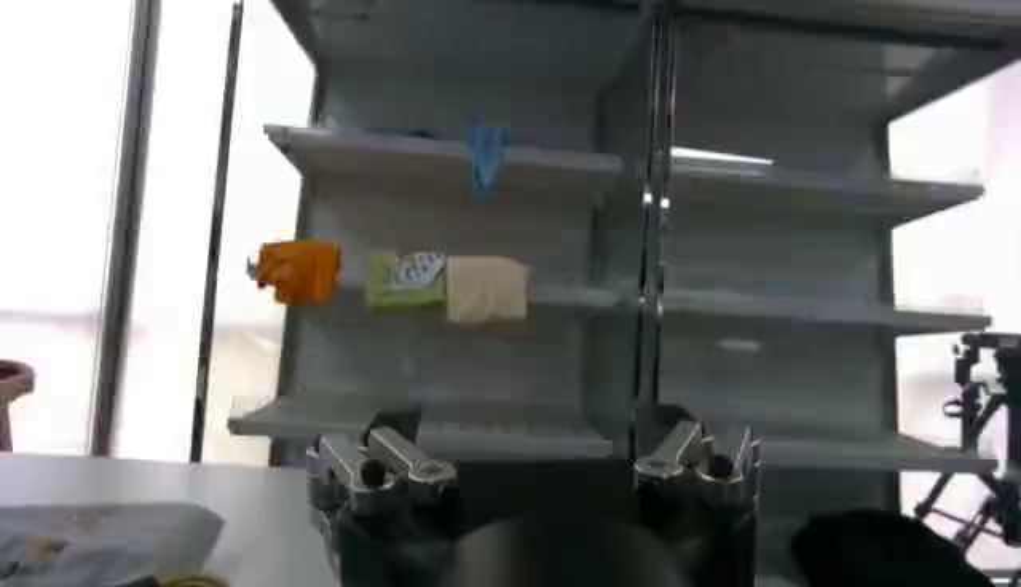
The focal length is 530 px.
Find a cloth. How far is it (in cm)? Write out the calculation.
Position in the image: (487, 279)
Edge pixels: (447, 290), (527, 290)
Span in the image = 527 - 447 = 80 px
True span ~ 18.8 cm
Distance = focal length * true span / span in the image = 530 * 18.8 / 80 = 124.5 cm
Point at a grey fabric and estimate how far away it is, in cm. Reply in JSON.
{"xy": [118, 543], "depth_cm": 45.5}
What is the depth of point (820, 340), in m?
1.673
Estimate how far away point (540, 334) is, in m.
1.623
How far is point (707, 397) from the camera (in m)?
1.636
